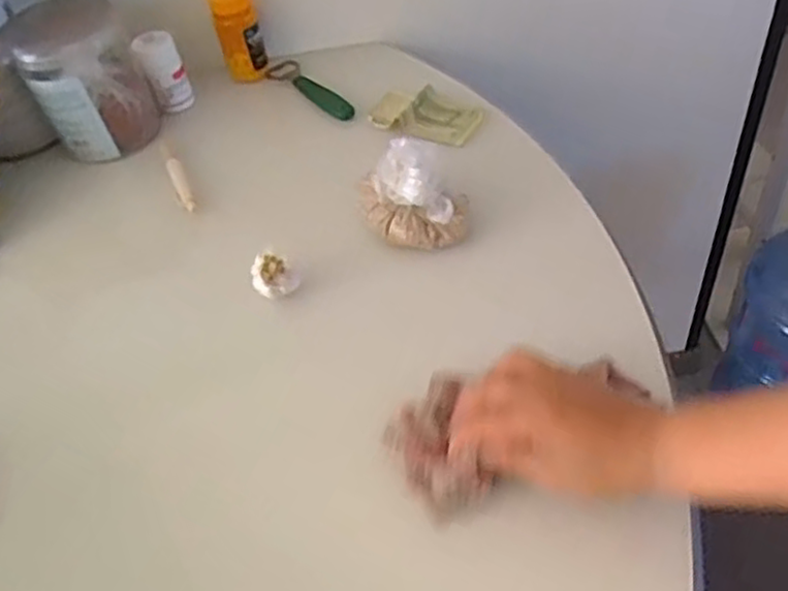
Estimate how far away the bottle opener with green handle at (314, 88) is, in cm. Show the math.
Endpoints: (270, 64), (354, 117)
True span ≈ 10.6 cm
Span in the image = √((354 − 270)² + (117 − 64)²) = 99 px
Focal length ≈ 740 px
Distance = focal length × true span ÷ span in the image = 740 × 10.6 ÷ 99 = 79.2 cm
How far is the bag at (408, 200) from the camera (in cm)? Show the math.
Endpoints: (410, 138), (410, 249)
True span ≈ 9.3 cm
Span in the image = 249 − 138 = 111 px
Distance = focal length × true span ÷ span in the image = 740 × 9.3 ÷ 111 = 62.0 cm
